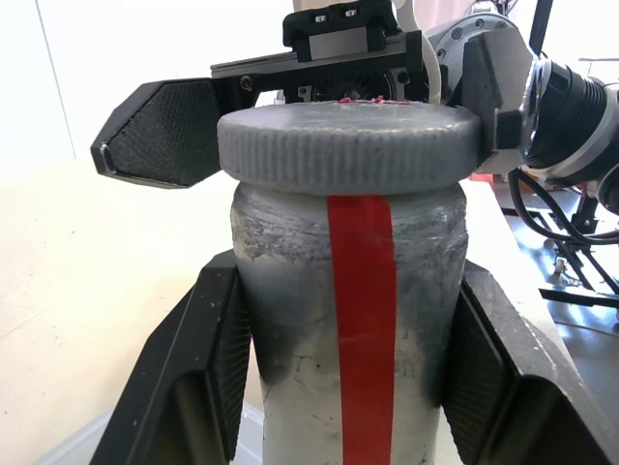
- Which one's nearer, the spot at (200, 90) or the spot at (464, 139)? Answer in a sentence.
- The spot at (464, 139) is closer.
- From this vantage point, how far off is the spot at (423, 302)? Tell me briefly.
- About 6.5 centimeters from the camera.
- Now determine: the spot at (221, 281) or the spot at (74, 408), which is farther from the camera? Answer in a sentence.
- It would be the spot at (74, 408).
